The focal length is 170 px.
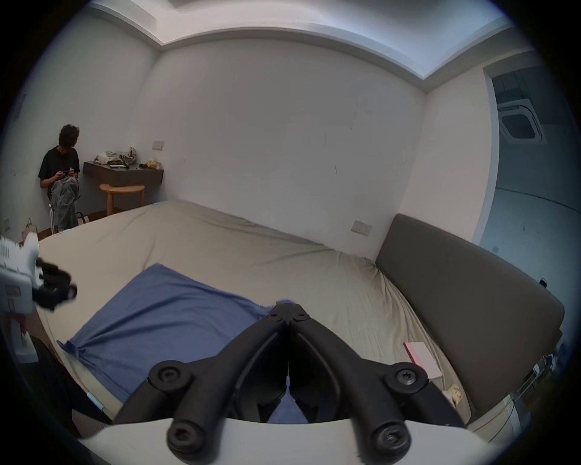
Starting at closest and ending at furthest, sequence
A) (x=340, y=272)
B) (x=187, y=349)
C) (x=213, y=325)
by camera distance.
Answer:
(x=187, y=349)
(x=213, y=325)
(x=340, y=272)

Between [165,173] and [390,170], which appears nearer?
[390,170]

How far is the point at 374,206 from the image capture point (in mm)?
1359

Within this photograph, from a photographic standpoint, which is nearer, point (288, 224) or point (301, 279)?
point (301, 279)

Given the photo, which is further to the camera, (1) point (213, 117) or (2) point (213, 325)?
(1) point (213, 117)

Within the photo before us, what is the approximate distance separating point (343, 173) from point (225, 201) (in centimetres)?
103.4

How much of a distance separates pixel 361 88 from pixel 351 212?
114.7cm

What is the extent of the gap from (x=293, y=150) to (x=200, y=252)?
1.036 m

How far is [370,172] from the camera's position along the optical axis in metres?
1.287

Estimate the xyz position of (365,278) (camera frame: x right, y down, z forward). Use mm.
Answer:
(518, 312, 1085)

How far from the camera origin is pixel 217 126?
4.099ft

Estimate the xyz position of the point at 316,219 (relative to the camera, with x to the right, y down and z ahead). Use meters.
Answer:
(0.214, -0.113, 1.430)

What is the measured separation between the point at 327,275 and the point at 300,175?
81.2cm

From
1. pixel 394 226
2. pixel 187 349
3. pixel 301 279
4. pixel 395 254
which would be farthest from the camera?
pixel 394 226

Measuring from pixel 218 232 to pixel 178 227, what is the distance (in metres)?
0.258

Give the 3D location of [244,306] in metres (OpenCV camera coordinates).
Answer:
(-0.159, 0.255, 0.545)

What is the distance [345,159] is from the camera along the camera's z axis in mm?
1276

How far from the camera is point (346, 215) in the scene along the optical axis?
1.402m

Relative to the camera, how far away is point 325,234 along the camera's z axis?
1460 mm

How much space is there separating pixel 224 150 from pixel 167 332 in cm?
140.4

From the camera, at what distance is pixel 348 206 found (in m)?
1.380

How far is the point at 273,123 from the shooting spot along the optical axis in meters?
1.230

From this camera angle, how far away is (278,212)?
1435mm
